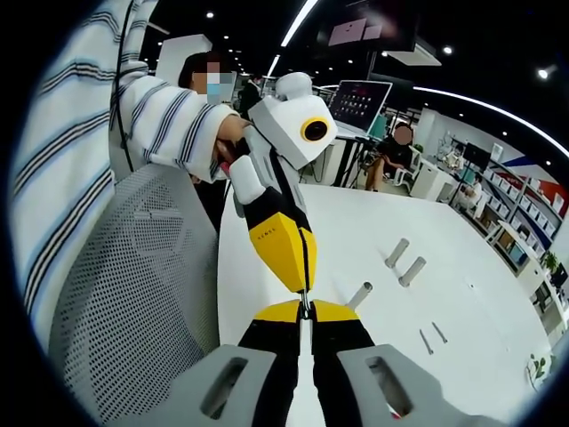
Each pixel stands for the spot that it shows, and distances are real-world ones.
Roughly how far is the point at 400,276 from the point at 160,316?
1.302ft

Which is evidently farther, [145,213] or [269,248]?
[145,213]

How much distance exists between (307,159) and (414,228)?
19.27 inches

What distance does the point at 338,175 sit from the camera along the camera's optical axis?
35.56 inches

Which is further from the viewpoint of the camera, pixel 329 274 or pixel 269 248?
pixel 329 274

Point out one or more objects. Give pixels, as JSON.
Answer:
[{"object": "thin cotter pin", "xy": [304, 303]}]

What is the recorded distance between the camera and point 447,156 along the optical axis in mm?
3221

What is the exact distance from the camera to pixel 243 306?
219mm

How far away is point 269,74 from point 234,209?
5502 millimetres

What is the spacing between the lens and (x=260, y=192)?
4.69 inches

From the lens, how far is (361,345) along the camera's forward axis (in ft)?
0.200

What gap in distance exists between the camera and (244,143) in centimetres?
13.8

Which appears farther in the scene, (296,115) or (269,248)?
(296,115)

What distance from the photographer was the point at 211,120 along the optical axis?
0.530 feet

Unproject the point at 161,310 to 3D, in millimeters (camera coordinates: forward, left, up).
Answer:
(144, 145, -100)

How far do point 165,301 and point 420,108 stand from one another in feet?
22.113

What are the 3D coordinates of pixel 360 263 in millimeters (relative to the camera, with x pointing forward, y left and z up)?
(334, -120, -87)

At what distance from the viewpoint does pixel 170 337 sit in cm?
13.5
